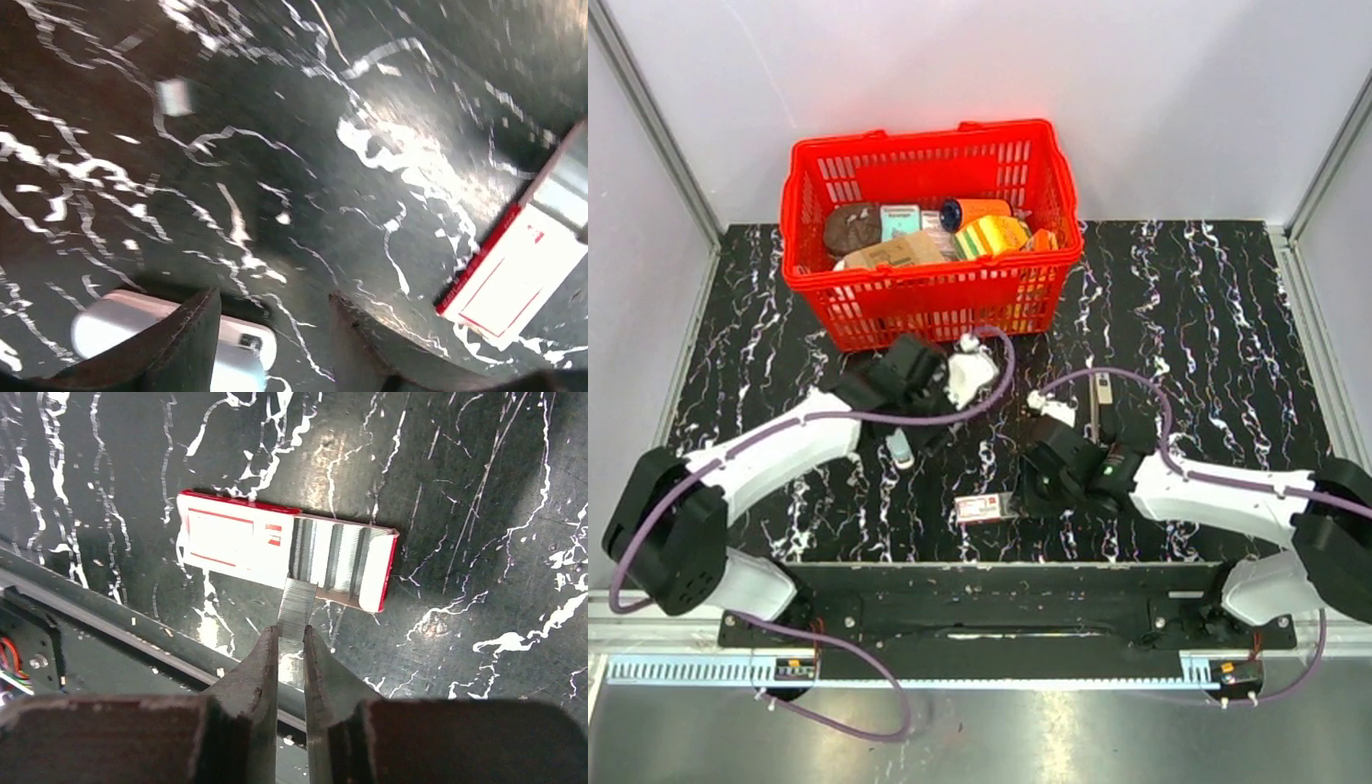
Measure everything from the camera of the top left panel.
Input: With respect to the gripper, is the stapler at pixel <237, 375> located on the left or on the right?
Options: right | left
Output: left
